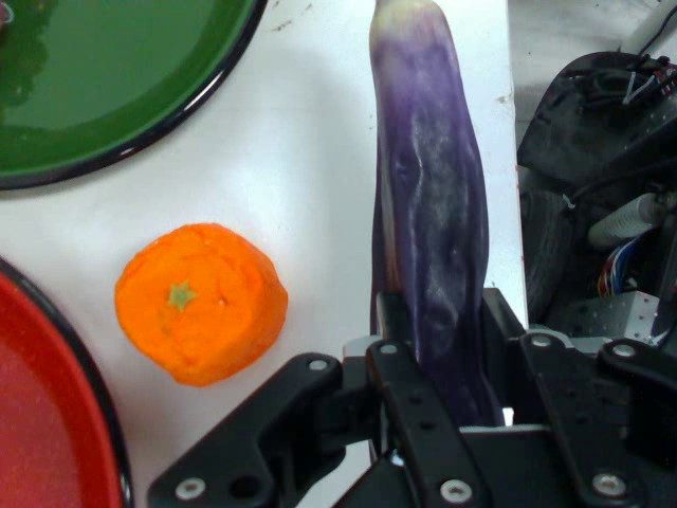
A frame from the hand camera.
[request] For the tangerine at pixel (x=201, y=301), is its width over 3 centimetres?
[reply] Yes
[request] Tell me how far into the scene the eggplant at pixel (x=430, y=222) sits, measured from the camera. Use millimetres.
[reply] Around 184 millimetres
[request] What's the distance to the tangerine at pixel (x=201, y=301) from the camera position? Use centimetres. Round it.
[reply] Around 22 centimetres
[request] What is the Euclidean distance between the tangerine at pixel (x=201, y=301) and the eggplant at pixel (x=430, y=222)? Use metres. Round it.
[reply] Around 0.09 metres
